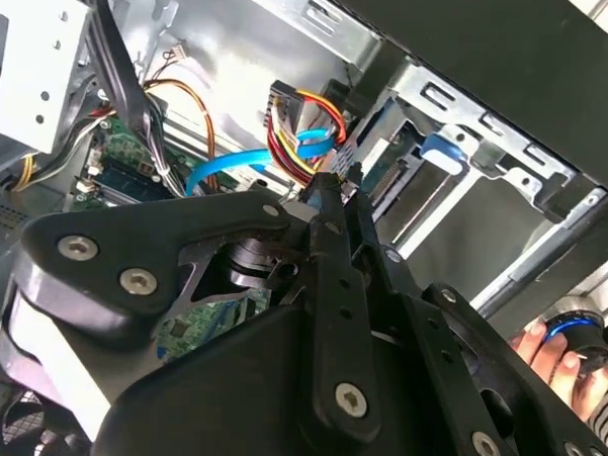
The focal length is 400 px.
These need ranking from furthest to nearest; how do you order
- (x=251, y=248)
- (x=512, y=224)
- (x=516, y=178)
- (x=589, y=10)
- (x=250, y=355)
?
(x=589, y=10)
(x=512, y=224)
(x=516, y=178)
(x=251, y=248)
(x=250, y=355)

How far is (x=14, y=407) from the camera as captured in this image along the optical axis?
33.0 cm

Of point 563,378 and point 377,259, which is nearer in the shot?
point 377,259

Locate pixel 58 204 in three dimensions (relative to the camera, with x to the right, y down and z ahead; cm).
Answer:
(-20.8, -2.0, 33.9)

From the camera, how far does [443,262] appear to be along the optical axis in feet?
0.867

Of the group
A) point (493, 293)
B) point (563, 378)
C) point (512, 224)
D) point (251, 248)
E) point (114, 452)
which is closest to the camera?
point (114, 452)

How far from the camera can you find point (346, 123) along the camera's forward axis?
0.231m

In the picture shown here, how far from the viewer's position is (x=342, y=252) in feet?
0.360

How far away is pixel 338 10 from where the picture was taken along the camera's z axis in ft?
0.403

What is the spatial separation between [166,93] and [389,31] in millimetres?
225

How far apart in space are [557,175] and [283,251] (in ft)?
0.389

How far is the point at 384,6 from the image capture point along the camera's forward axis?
0.118 metres

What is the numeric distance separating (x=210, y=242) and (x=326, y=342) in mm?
38

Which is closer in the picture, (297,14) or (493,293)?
(297,14)

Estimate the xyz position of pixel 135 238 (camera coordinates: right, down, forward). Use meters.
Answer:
(-0.033, 0.002, 0.078)

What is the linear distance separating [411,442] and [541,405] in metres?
0.038

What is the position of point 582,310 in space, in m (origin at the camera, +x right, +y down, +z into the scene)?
(0.277, 0.083, 0.392)

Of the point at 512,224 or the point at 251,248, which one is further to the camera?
the point at 512,224

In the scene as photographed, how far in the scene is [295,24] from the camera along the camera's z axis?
0.126 meters

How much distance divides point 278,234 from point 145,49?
0.184 metres

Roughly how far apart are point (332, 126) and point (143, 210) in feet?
0.523

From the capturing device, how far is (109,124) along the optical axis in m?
0.303

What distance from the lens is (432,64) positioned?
0.126 m
